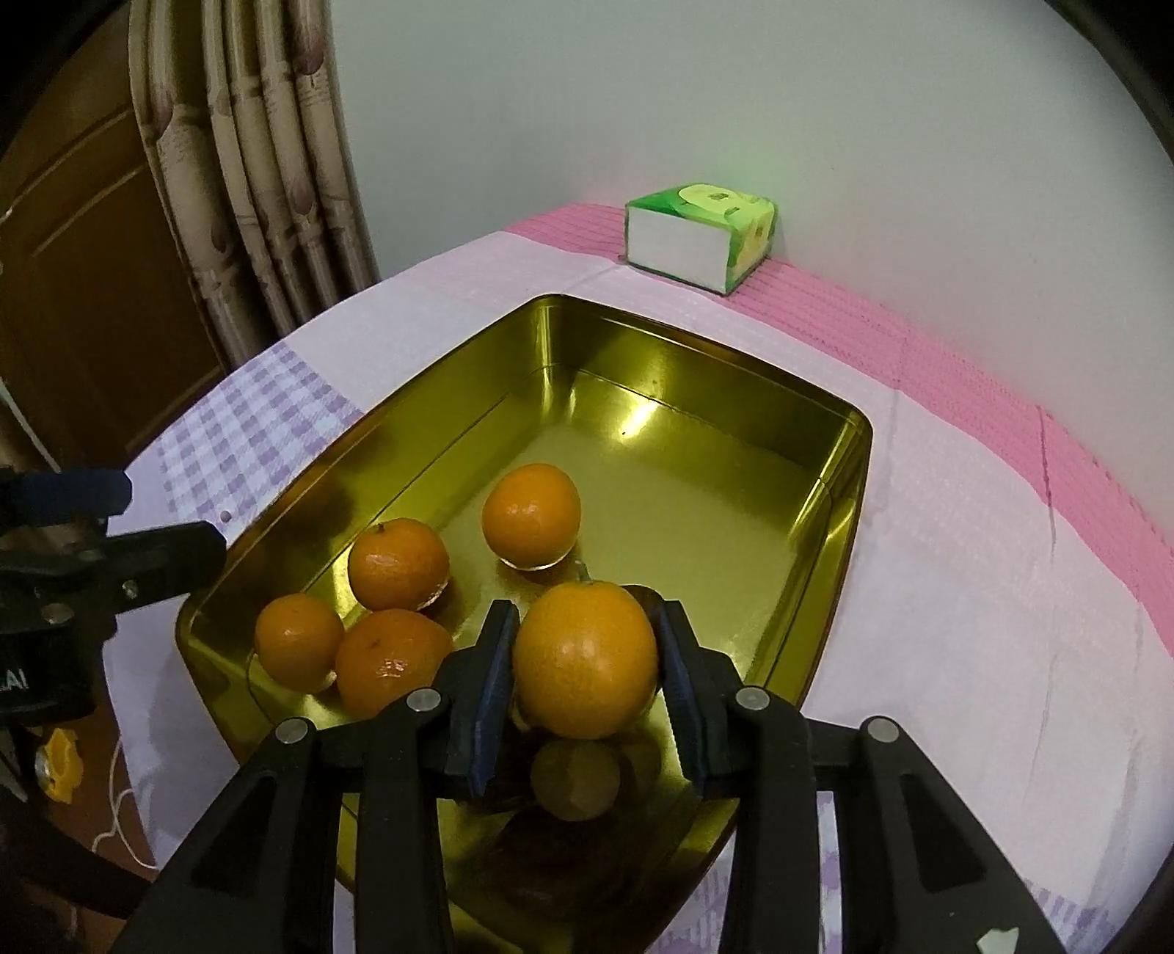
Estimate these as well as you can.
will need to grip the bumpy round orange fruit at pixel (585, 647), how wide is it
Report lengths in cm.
3.3 centimeters.
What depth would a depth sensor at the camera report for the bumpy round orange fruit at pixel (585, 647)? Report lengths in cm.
9.2 centimeters.
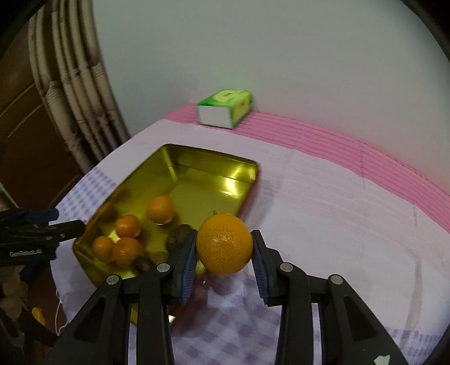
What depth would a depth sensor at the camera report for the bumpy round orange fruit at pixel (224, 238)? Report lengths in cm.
9.4 centimeters.
